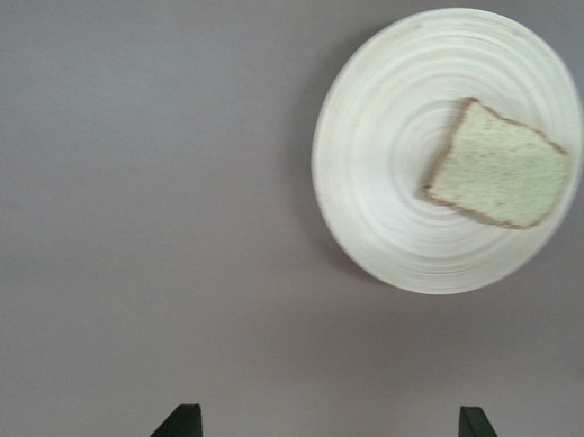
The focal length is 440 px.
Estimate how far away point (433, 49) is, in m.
0.448
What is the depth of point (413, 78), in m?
0.460
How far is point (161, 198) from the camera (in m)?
0.474
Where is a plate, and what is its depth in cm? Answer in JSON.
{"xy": [393, 102], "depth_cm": 46.6}
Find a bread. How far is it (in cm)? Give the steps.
Pixel: (501, 172)
Endpoints: (447, 147), (557, 200)
Size in the image = √((557 - 447)² + (200 - 147)²) = 122 px
Actual size ≈ 14.0 cm
Distance = focal length · actual size / size in the image = 440 · 14.0 / 122 = 50.5 cm
